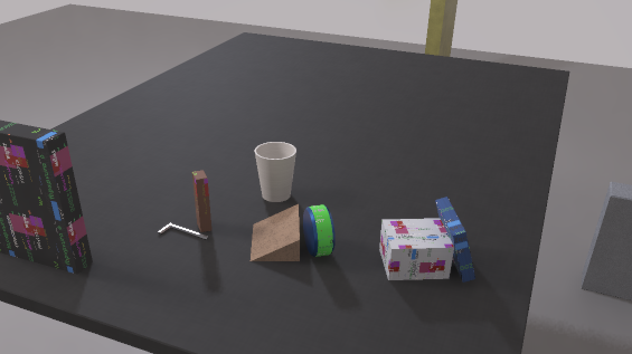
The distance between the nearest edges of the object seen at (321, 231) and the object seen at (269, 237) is 7 mm.
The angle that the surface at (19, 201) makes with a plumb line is 0°.
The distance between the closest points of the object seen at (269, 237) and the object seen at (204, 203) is 74 mm.
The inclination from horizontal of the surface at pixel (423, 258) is 90°.
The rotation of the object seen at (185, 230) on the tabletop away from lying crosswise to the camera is 28°.
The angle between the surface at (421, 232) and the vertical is 90°.
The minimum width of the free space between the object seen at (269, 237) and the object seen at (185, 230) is 77 mm.
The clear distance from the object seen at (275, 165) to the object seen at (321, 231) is 135 mm.
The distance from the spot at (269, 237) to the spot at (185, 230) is 157 mm.
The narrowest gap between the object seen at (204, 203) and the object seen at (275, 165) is 120 mm.
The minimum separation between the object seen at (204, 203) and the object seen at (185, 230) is 9 mm.
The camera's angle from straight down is 63°.
